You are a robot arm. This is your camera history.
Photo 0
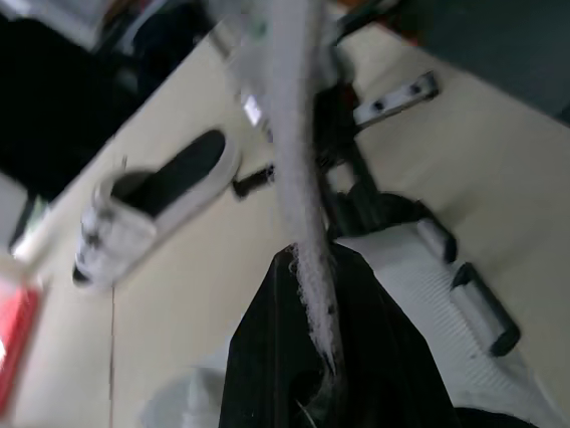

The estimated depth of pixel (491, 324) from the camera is 6.2 inches.
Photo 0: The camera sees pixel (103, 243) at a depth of 15.2 inches.
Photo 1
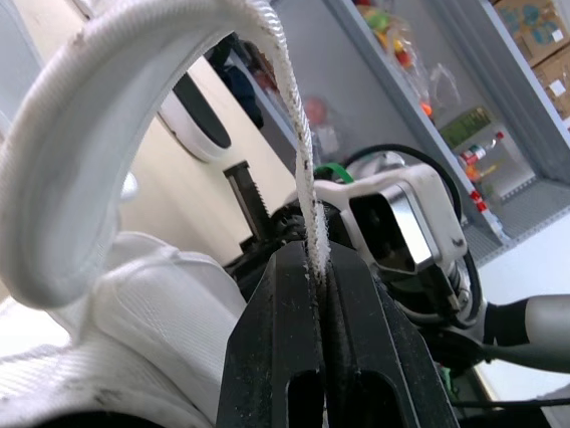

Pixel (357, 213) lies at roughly 7.6 inches from the camera.
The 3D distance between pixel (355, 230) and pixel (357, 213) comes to 0.4 inches.
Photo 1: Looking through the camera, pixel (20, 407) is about 3.1 inches away.
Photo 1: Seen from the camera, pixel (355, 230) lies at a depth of 7.9 inches.
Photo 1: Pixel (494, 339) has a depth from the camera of 13.7 inches.
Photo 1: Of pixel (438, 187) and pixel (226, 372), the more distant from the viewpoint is pixel (438, 187).
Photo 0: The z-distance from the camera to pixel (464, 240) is 8.0 inches.
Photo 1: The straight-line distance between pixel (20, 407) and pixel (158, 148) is 10.9 inches.
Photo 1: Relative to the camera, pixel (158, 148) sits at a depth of 13.1 inches.
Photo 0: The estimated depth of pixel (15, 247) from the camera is 25.4 inches.
